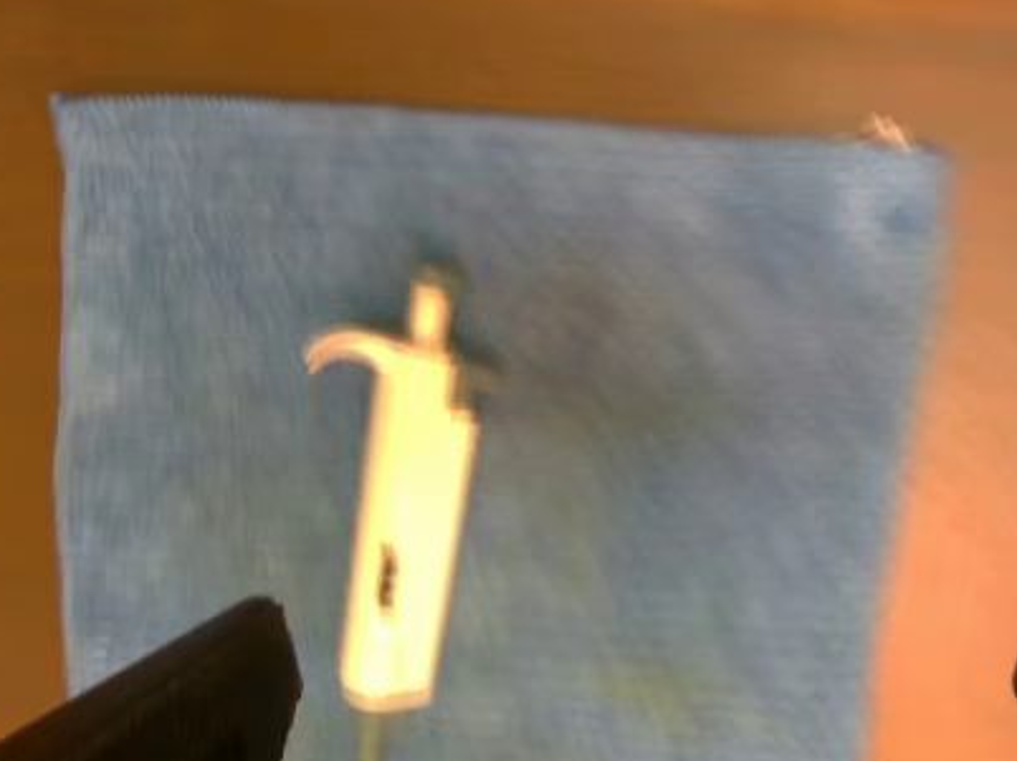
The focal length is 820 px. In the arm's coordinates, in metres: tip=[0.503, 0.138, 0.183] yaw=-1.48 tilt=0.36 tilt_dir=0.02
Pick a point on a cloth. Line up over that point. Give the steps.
Cloth: pixel (679, 370)
Where the gripper would land: (655, 396)
Offset right in the picture ≈ 0.008 m
Offset up in the picture ≈ 0.009 m
Picture right, in the arm's axes = (cos(yaw), sin(yaw)) = (cos(-1.48), sin(-1.48)) = (0.091, -0.996)
Picture up, in the arm's axes = (-sin(yaw), cos(yaw)) = (0.996, 0.091)
Move = offset right × picture right + offset up × picture up = 0.008 × (0.091, -0.996) + 0.009 × (0.996, 0.091) = (0.010, -0.007) m
New position = tip + move = (0.503, 0.138) + (0.010, -0.007) = (0.513, 0.131) m
Length of the move = √(0.010² + (-0.007)²) = 0.012 m
Lined up already (within 0.02 m)? 0.012 < 0.02, so yes
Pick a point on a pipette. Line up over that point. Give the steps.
Pipette: pixel (406, 532)
Where the gripper would land: (655, 396)
Offset right in the picture ≈ -0.080 m
Offset up in the picture ≈ -0.042 m
Picture right, in the arm's axes = (cos(yaw), sin(yaw)) = (cos(-1.48), sin(-1.48)) = (0.091, -0.996)
Picture up, in the arm's axes = (-sin(yaw), cos(yaw)) = (0.996, 0.091)
Move = offset right × picture right + offset up × picture up = -0.080 × (0.091, -0.996) + (-0.042) × (0.996, 0.091) = (-0.049, 0.076) m
New position = tip + move = (0.503, 0.138) + (-0.049, 0.076) = (0.454, 0.214) m
Length of the move = √((-0.049)² + 0.076²) = 0.090 m
Lined up already (within 0.02 m)? 0.090 ≥ 0.02, so no
